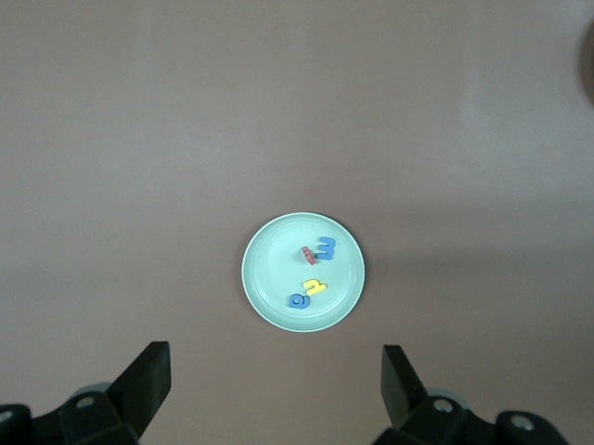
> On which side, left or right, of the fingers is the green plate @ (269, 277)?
Left
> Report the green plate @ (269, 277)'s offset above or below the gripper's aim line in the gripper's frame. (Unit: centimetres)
Down: 6.4 centimetres
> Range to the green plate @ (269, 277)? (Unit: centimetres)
About 61.1 centimetres
